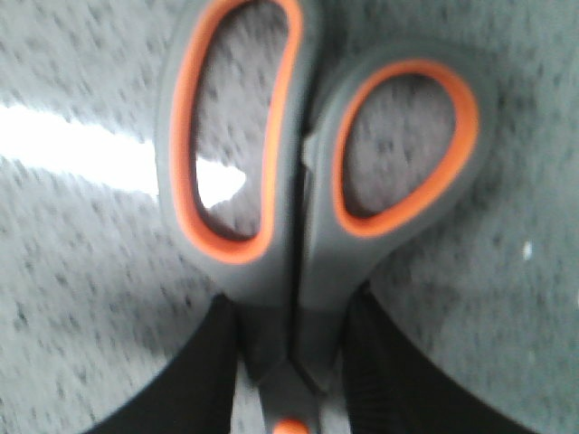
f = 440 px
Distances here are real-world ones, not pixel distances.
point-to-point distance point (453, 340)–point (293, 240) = 60 millimeters
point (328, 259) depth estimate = 100 millimeters
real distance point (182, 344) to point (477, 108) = 97 millimeters
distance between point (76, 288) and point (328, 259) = 69 millimeters
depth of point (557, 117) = 114 millimeters
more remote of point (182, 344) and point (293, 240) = point (182, 344)
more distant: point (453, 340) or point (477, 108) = point (453, 340)
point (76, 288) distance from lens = 119 millimeters
